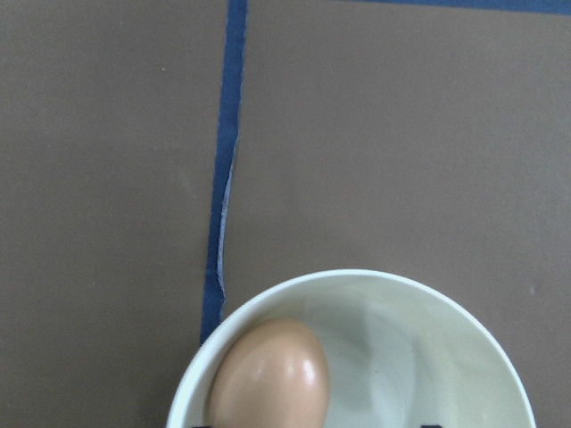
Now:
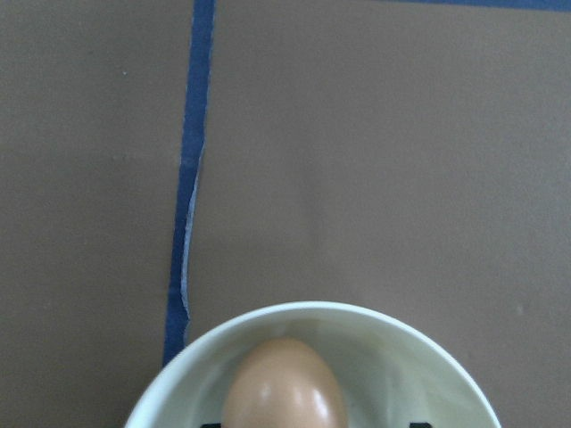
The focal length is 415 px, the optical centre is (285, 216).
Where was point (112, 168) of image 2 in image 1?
[152, 157]
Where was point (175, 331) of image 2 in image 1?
[211, 309]
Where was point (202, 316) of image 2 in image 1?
[236, 295]
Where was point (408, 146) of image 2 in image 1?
[428, 139]
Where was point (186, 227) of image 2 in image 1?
[222, 213]
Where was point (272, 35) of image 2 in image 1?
[301, 35]
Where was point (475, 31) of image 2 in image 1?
[489, 33]
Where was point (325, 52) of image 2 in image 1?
[350, 51]
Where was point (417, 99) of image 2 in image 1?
[436, 95]
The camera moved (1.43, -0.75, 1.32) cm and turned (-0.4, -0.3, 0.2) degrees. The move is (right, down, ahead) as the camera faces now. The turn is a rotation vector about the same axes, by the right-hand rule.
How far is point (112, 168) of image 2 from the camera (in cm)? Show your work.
In image 1: (152, 157)
Lens distortion: small
Corrected for the turn = (152, 157) rotated by (0.4, 0.3, -0.2) degrees = (154, 155)
Parallax in x = 154 - 112 = 42 px
Pixels from centre = 154 - 285 = -131 px
Depth = (focal length × move right - pixels from centre × move ahead) / parallax = (415 × 1.43 - (-131) × 1.32) / 42 = (593.45 - (-172.92)) / 42 = 766.37 / 42 = 18.2 cm
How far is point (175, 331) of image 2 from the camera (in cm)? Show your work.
In image 1: (211, 309)
Lens distortion: small
Corrected for the turn = (211, 309) rotated by (0.4, 0.3, -0.2) degrees = (214, 306)
Parallax in x = 214 - 175 = 39 px
Pixels from centre = 214 - 285 = -71 px
Depth = (focal length × move right - pixels from centre × move ahead) / parallax = (415 × 1.43 - (-71) × 1.32) / 39 = (593.45 - (-93.72)) / 39 = 687.17 / 39 = 17.6 cm
